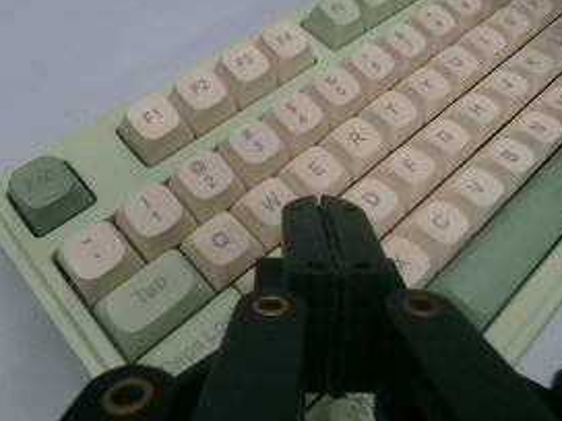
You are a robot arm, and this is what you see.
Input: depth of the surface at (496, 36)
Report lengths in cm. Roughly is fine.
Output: Around 18 centimeters.
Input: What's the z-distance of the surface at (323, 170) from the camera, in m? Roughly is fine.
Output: Around 0.14 meters.
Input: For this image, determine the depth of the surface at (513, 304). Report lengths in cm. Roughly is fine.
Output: Around 13 centimeters.
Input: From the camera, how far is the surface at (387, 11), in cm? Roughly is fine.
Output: Around 18 centimeters.
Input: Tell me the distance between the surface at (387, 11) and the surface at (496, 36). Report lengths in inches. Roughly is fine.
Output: Around 2 inches.
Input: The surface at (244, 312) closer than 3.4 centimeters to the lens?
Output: No.
